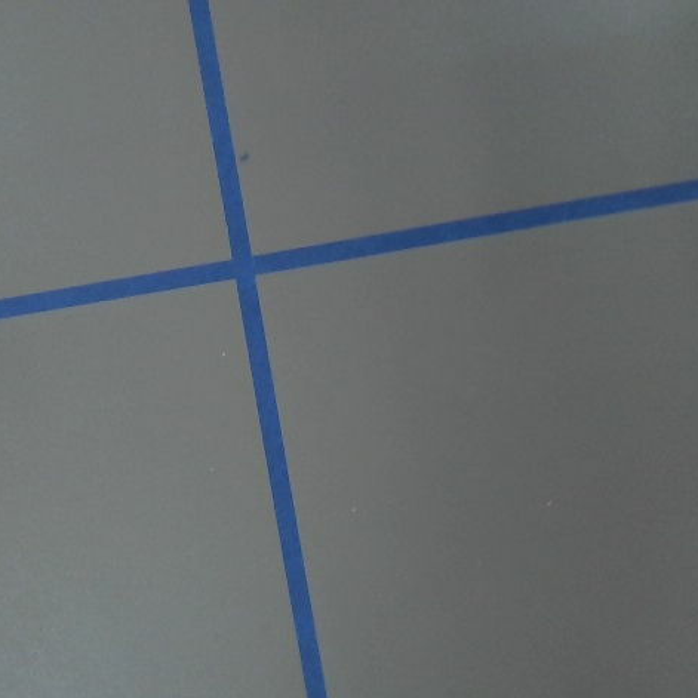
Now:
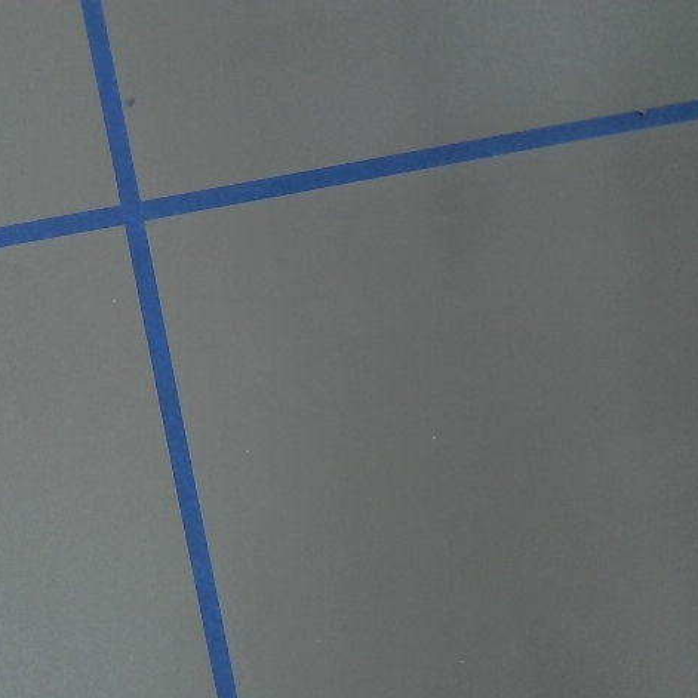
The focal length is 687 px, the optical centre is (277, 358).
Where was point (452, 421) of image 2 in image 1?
[568, 488]
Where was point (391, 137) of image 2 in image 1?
[511, 192]
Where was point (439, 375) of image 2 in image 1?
[555, 439]
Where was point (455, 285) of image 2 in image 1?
[575, 346]
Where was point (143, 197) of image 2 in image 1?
[254, 252]
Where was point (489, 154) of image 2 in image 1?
[615, 210]
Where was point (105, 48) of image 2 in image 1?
[222, 103]
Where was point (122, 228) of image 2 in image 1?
[233, 282]
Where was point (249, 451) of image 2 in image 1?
[354, 509]
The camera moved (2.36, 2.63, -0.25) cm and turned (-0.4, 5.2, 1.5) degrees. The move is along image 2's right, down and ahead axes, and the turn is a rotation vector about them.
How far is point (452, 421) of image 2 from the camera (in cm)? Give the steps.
Match in image 1: (568, 488)
Lens distortion: small
Corrected for the turn = (568, 488) rotated by (0.4, -5.2, -1.5) degrees = (500, 472)
Parallax in y = 472 - 421 = 51 px
Pixels from centre = 472 - 358 = 114 px
Depth = (focal length · move down - pixels from centre · move ahead) / parallax = (687 · 2.63 - 114 · (-0.25)) / 51 = (1806.81 - (-28.5)) / 51 = 1835.31 / 51 = 36.0 cm
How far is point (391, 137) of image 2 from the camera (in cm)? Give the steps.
Match in image 1: (511, 192)
Lens distortion: small
Corrected for the turn = (511, 192) rotated by (0.4, -5.2, -1.5) degrees = (439, 186)
Parallax in y = 186 - 137 = 49 px
Pixels from centre = 186 - 358 = -172 px
Depth = (focal length · move down - pixels from centre · move ahead) / parallax = (687 · 2.63 - (-172) · (-0.25)) / 49 = (1806.81 - 43) / 49 = 1763.81 / 49 = 36.0 cm
